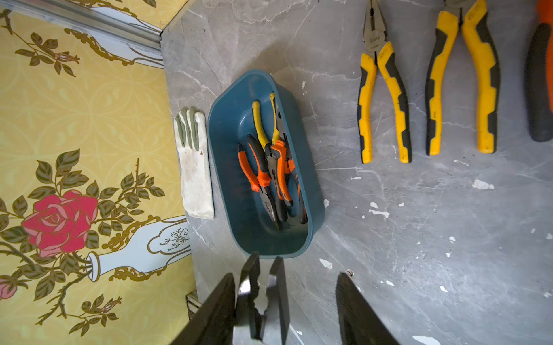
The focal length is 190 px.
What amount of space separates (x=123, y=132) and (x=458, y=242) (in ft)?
2.268

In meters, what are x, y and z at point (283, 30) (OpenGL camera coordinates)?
(0.003, 0.204, -0.297)

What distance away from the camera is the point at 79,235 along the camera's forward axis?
17.49 inches

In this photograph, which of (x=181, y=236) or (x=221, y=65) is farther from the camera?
(x=181, y=236)

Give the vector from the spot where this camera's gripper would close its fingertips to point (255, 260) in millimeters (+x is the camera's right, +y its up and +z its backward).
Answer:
(-15, 6, -12)

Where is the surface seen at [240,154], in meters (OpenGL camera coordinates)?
(-0.074, 0.032, -0.347)

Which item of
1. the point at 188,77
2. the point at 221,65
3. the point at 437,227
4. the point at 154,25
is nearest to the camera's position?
the point at 437,227

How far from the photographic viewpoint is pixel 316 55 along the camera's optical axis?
0.887 ft

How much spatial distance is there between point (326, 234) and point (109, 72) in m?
0.621

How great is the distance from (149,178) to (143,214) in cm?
9.2

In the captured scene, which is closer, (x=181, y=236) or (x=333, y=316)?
(x=333, y=316)

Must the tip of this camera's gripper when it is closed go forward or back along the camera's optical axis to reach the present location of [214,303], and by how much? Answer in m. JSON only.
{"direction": "back", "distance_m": 0.020}

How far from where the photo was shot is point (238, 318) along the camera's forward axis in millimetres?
91

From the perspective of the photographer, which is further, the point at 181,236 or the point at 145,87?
the point at 181,236

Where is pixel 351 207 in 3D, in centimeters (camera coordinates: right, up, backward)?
(9.5, -4.3, -26.5)

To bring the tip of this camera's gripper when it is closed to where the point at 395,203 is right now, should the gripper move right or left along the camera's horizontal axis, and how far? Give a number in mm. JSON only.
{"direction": "right", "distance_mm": 135}

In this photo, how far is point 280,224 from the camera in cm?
32.8

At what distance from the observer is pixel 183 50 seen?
1.522 feet

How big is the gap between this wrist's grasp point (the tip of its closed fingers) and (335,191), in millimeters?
198

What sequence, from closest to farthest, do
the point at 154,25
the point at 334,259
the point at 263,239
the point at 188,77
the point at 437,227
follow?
the point at 437,227, the point at 334,259, the point at 263,239, the point at 188,77, the point at 154,25

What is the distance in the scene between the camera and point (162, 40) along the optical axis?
52.2cm

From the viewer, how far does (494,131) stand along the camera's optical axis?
0.170m

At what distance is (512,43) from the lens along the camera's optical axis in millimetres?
168

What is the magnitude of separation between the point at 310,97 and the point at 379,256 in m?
0.222

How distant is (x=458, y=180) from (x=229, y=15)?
42.6 cm

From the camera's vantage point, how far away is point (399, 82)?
0.206m

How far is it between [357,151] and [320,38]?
0.502 ft
